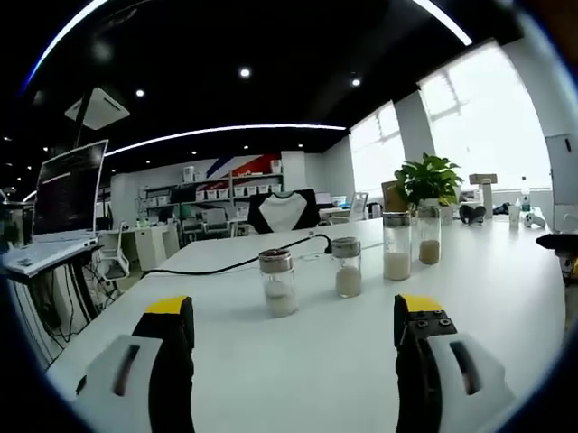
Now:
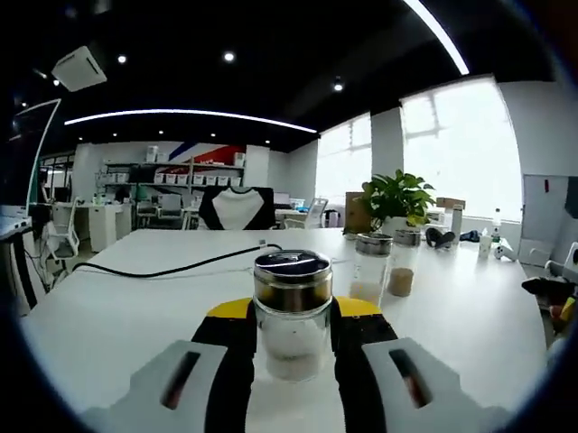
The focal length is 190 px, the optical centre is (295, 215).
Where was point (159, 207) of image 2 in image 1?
[204, 222]
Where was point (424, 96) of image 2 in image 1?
[438, 74]
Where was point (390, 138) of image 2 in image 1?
[416, 123]
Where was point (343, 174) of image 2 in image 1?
[378, 166]
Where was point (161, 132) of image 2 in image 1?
[194, 152]
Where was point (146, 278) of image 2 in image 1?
[212, 274]
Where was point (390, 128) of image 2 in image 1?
[414, 113]
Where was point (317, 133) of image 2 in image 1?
[346, 129]
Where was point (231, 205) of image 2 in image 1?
[277, 209]
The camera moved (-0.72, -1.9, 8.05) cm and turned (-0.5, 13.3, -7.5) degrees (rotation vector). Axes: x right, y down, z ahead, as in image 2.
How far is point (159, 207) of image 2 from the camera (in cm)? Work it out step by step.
Match in image 1: (204, 222)
Lens distortion: too large to triangulate
Depth ≈ 343.6 cm
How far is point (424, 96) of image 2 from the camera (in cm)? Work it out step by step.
Match in image 1: (438, 74)
Lens distortion: too large to triangulate
Depth ≈ 187.2 cm
